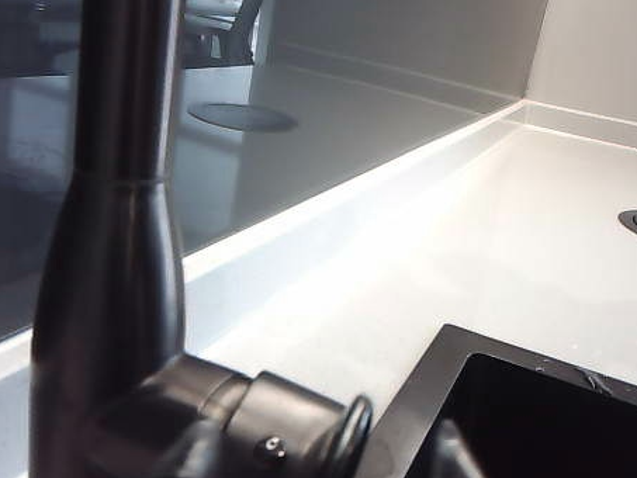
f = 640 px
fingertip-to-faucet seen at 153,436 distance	9 cm
